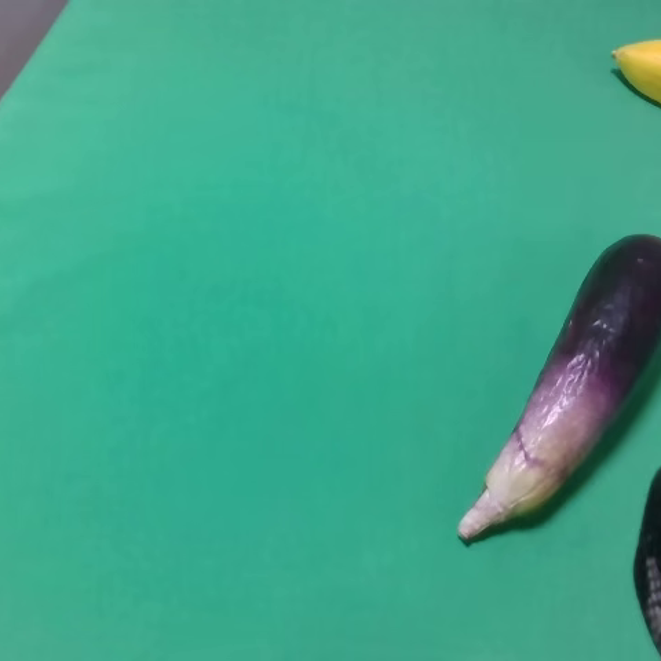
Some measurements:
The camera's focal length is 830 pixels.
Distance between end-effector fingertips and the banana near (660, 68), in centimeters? Approx. 44.5 centimeters.
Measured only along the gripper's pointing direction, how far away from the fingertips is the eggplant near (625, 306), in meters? Approx. 0.233 meters.
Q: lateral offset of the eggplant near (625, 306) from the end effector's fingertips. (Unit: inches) Right: 6.0 inches.
